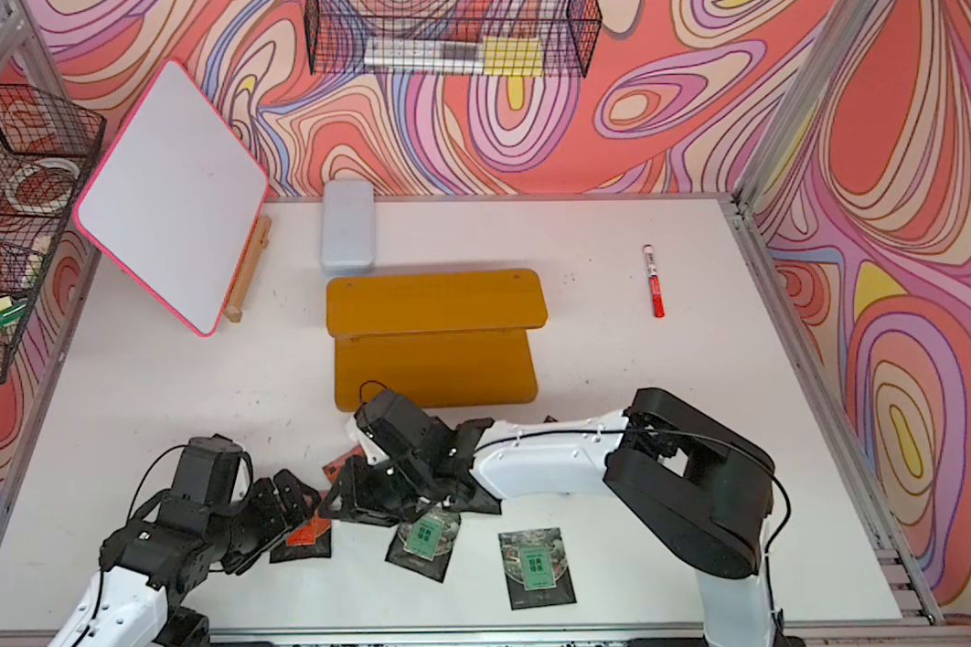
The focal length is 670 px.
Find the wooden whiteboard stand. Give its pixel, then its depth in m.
(260, 241), 1.093 m
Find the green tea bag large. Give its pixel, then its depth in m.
(536, 570), 0.821 m
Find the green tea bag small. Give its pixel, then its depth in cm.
(424, 546), 83.6 cm
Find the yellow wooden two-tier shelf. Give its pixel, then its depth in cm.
(444, 339), 102.7 cm
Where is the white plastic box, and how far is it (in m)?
(347, 204), 1.195 m
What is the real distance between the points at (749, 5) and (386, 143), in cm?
59.6
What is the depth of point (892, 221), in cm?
90.0
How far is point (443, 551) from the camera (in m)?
0.836
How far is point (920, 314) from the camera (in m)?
0.849
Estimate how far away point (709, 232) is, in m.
1.190
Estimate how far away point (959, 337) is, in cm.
78.6
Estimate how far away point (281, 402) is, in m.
0.971
